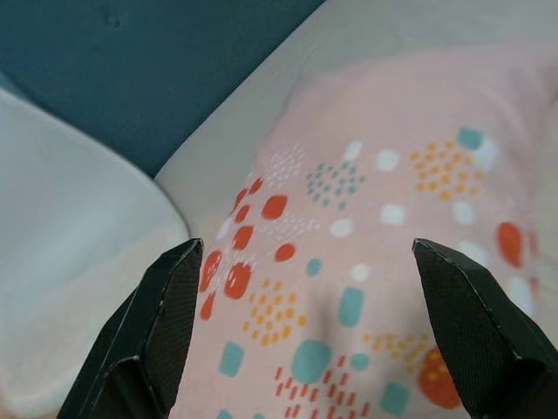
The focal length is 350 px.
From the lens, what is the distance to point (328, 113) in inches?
16.39

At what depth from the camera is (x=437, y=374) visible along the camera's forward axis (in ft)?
0.69

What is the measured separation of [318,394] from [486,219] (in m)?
0.18

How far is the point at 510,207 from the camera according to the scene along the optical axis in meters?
0.29

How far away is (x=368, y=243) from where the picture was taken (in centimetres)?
27.1

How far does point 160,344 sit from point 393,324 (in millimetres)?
195

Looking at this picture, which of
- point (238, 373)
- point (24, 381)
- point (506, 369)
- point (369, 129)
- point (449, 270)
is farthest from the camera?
point (24, 381)

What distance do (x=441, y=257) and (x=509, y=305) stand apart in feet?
0.07

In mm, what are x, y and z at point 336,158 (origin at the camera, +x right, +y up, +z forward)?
(55, 45, 345)

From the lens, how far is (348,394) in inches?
8.55

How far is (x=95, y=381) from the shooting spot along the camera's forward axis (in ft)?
0.21

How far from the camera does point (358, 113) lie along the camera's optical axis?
1.261 feet

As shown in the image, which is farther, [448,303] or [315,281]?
[315,281]

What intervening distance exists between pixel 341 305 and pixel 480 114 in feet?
0.78

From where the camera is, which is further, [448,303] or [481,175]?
[481,175]

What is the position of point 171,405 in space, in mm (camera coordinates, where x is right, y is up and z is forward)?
(-25, -46, 80)

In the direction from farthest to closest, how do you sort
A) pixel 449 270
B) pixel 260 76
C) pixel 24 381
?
pixel 260 76 → pixel 24 381 → pixel 449 270

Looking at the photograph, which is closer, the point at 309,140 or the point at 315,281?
the point at 315,281

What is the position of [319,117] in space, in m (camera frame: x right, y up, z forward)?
(0.047, 0.104, 0.420)

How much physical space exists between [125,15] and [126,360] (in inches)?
35.20

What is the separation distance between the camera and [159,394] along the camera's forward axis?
7.4 centimetres

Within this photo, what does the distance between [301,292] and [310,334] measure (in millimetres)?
33

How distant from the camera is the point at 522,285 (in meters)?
0.26
